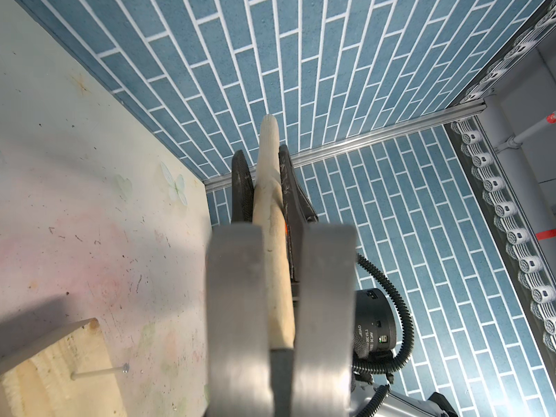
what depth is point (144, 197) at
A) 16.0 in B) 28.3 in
A
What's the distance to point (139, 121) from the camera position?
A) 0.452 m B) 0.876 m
A
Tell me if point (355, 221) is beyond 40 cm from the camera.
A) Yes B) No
A
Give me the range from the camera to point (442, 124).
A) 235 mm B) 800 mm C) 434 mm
B
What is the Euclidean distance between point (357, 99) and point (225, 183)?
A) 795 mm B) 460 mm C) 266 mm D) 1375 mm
B
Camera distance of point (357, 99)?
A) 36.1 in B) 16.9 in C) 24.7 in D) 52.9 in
C
